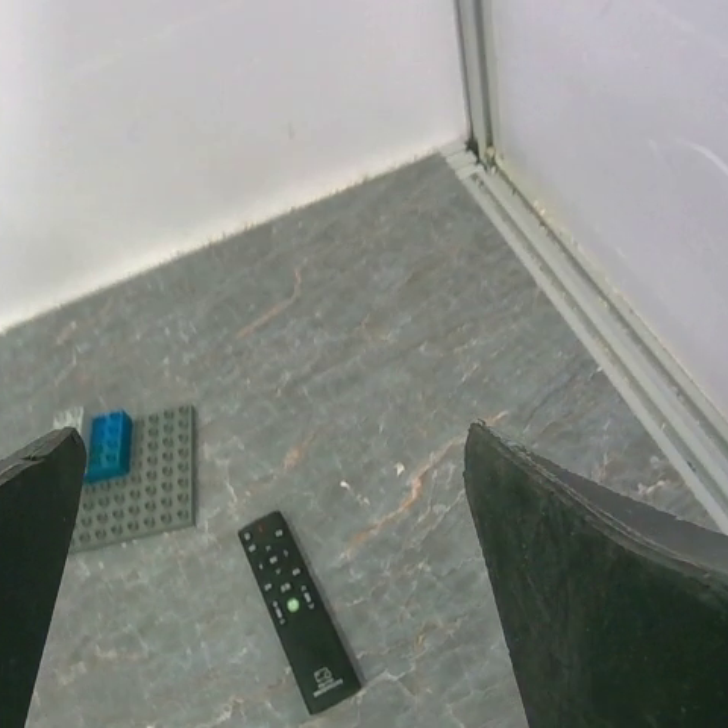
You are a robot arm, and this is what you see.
> Tell me if the remote control is further right than the fingers. Return a boolean.
true
> How far ahead of the fingertips is the remote control, measured along the gripper's pointing direction? Use a full sentence.
The approach depth from the fingertips to the remote control is about 5.1 centimetres.
